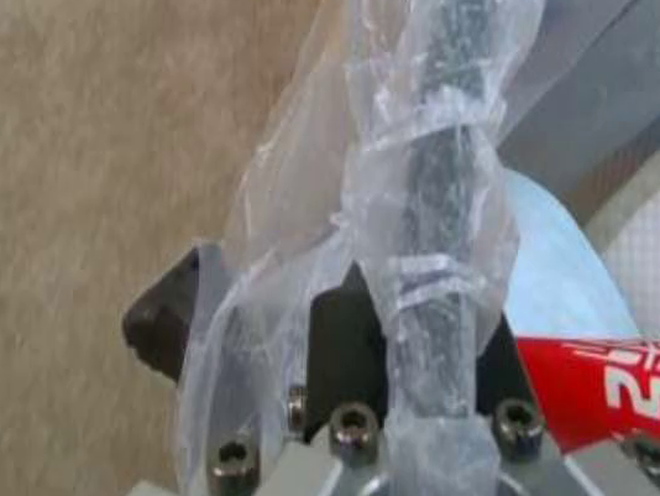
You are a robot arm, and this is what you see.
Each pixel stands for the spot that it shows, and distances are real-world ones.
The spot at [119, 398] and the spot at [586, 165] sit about 313 mm from each other.
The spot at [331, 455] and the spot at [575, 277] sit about 125 mm from each other.
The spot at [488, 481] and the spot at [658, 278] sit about 133 mm from each other.
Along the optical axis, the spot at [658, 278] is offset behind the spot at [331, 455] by 97 mm.
